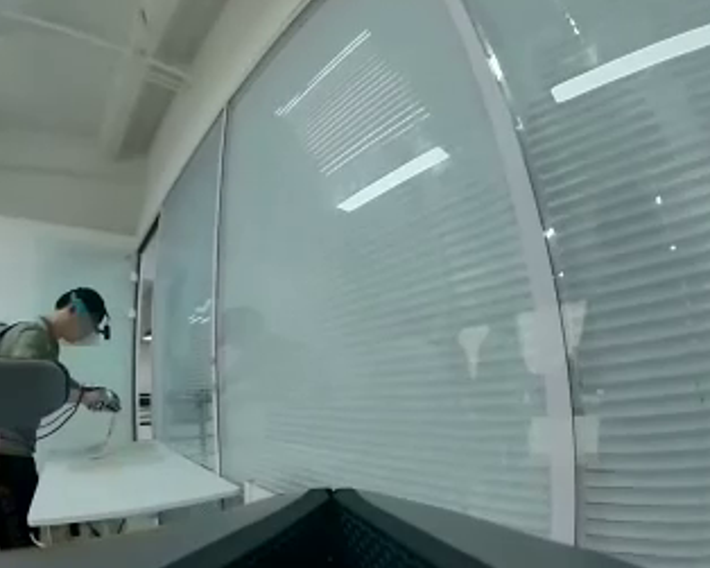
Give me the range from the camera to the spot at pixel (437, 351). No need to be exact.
53 centimetres

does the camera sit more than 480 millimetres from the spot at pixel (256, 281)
yes

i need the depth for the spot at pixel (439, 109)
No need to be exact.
60 centimetres

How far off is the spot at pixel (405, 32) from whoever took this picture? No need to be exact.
69 centimetres

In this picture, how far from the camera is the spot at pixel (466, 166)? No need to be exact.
54 centimetres

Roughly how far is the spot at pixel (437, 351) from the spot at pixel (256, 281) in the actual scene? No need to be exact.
62 centimetres

